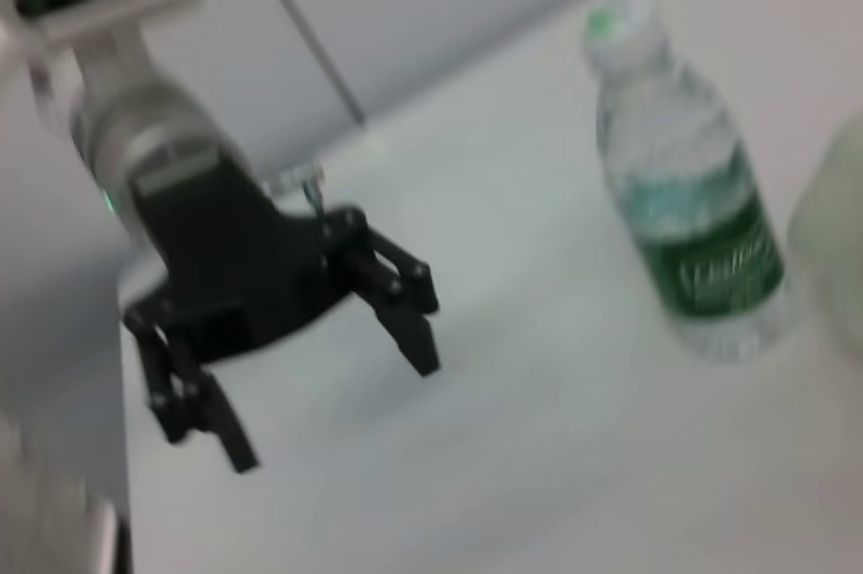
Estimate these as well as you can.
Prompt: Confirm or deny: the bottle at [681, 187] is wider than 8 cm.
Response: no

Prompt: How far back from the lens is the bottle at [681, 187] in centimetres? Number only.
Response: 41.1

